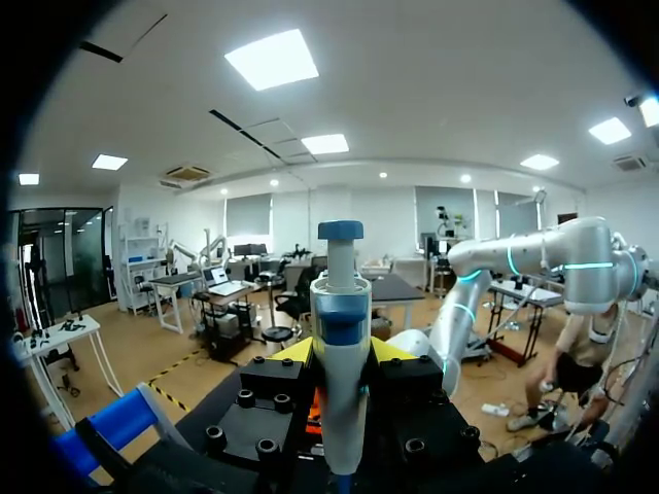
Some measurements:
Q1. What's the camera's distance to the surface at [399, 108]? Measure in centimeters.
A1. 187.1

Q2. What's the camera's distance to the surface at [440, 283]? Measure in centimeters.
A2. 451.9

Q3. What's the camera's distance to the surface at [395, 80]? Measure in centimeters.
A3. 139.8

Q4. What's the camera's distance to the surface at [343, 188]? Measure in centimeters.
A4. 507.7

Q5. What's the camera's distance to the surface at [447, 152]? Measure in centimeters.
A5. 295.4

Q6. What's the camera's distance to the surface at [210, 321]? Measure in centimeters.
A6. 224.2

